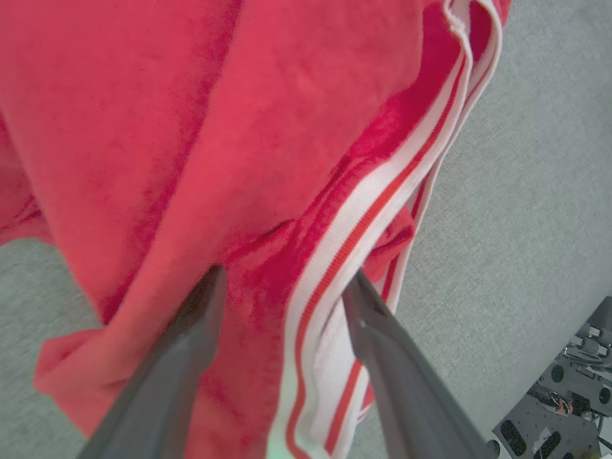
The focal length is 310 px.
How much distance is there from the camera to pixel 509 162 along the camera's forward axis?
6.49 inches

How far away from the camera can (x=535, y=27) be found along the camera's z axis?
17.2cm

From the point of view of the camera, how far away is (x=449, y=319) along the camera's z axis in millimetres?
161

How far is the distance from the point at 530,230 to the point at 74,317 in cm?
21.6

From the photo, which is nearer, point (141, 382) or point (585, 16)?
point (141, 382)

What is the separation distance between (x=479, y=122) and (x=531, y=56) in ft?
0.185

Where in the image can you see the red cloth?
(199, 127)

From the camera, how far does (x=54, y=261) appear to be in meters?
0.110

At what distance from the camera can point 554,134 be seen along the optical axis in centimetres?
17.4

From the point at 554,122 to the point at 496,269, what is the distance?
90 millimetres

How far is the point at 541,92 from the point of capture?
0.172 metres

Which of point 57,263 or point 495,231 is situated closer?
point 57,263

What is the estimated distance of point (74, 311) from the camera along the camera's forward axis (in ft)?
0.366

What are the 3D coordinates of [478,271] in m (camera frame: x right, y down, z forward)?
(0.087, 0.021, 0.163)

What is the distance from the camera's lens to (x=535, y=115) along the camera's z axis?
0.170m

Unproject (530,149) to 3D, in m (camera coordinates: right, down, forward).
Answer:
(0.120, -0.043, 0.169)

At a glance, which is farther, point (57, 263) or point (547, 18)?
point (547, 18)

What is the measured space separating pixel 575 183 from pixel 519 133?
5.0cm
